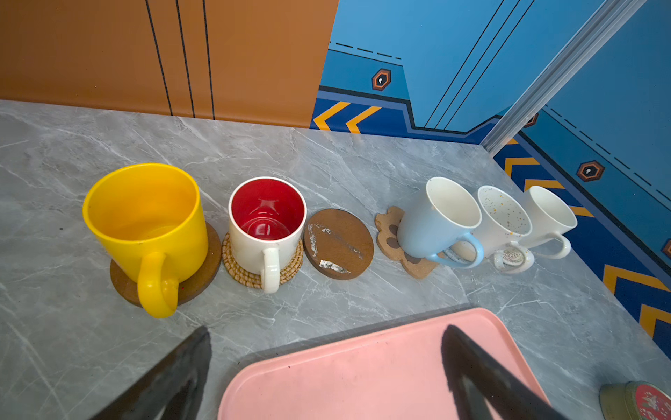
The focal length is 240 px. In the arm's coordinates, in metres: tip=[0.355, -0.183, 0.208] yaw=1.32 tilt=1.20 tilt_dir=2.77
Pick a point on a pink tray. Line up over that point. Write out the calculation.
Pink tray: at (376, 375)
Spot straight below the gripper: (268, 393)
Offset right in the picture ≈ 0.118 m
Offset up in the picture ≈ 0.016 m
Picture right, in the arm's axes = (cos(yaw), sin(yaw)) = (cos(1.32), sin(1.32)) = (0.248, 0.969)
Picture up, in the arm's axes = (-sin(yaw), cos(yaw)) = (-0.969, 0.248)
Move = offset right × picture right + offset up × picture up = 0.118 × (0.248, 0.969) + 0.016 × (-0.969, 0.248) = (0.014, 0.118) m
Goal = tip + move = (0.355, -0.183) + (0.014, 0.118) = (0.369, -0.065) m
Length of the move = √(0.014² + 0.118²) = 0.119 m
Already lined up (within 0.02 m)? 0.119 ≥ 0.02, so no
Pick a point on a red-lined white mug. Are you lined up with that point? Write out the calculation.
Red-lined white mug: at (266, 203)
Spot straight below the gripper: (268, 393)
Offset right in the picture ≈ -0.035 m
Offset up in the picture ≈ 0.177 m
Picture right, in the arm's axes = (cos(yaw), sin(yaw)) = (cos(1.32), sin(1.32)) = (0.248, 0.969)
Picture up, in the arm's axes = (-sin(yaw), cos(yaw)) = (-0.969, 0.248)
Move = offset right × picture right + offset up × picture up = -0.035 × (0.248, 0.969) + 0.177 × (-0.969, 0.248) = (-0.180, 0.010) m
Goal = tip + move = (0.355, -0.183) + (-0.180, 0.010) = (0.175, -0.173) m
Length of the move = √((-0.180)² + 0.010²) = 0.180 m
Lined up (within 0.02 m)? 0.180 ≥ 0.02, so no
